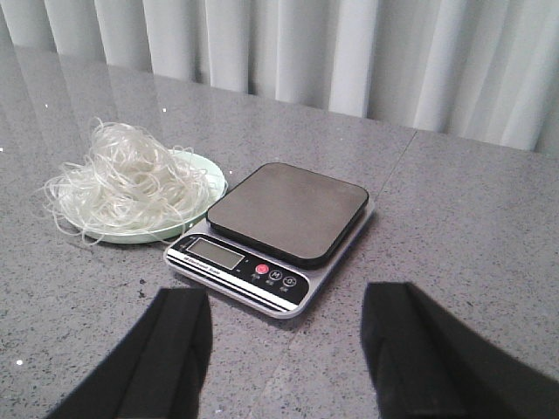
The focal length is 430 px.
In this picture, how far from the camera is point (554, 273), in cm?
about 43.2 centimetres
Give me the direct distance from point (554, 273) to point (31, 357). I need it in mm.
about 481 millimetres
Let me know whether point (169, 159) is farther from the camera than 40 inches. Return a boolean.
false
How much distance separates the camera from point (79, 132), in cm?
about 68.2 centimetres
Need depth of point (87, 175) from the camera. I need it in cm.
about 47.1 centimetres
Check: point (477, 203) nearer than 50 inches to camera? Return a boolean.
true
